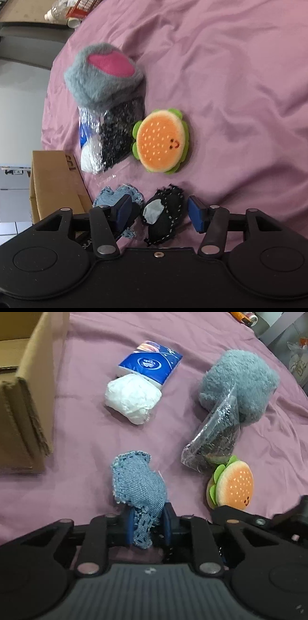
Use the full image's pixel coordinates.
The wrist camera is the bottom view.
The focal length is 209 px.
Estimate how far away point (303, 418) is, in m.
0.339
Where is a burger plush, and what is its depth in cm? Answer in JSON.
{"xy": [234, 484], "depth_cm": 17.3}
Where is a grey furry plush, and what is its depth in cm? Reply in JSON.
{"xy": [238, 385], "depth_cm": 16.6}
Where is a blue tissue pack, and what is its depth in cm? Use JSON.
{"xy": [150, 363], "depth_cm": 19.8}
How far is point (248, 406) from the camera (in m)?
0.172
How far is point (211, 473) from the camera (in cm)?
18.7
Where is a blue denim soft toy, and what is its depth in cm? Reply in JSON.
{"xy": [137, 484], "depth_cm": 12.7}
